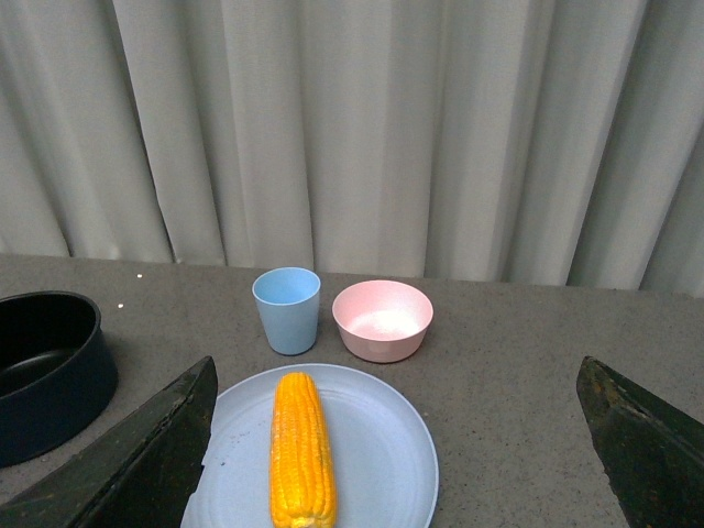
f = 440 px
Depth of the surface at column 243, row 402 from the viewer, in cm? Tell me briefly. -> The camera is separated from the surface at column 243, row 402 by 43.2 cm.
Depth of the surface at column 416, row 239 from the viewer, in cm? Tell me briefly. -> The camera is separated from the surface at column 416, row 239 by 64.3 cm.
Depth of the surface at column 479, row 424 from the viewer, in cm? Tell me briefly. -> The camera is separated from the surface at column 479, row 424 by 42.8 cm.
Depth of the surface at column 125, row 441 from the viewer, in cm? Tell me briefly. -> The camera is separated from the surface at column 125, row 441 by 7.1 cm.
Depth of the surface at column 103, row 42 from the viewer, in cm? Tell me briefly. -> The camera is separated from the surface at column 103, row 42 by 53.8 cm.
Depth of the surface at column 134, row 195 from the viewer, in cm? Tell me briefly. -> The camera is separated from the surface at column 134, row 195 by 64.1 cm.
